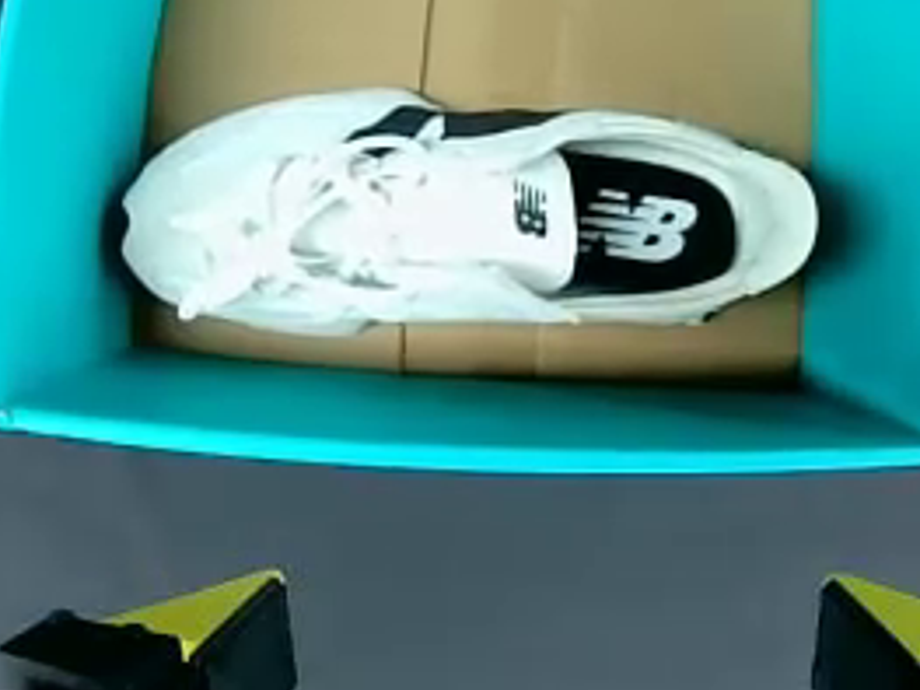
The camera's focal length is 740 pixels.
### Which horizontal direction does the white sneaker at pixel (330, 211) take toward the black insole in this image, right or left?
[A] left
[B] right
B

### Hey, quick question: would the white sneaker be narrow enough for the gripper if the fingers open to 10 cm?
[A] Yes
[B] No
A

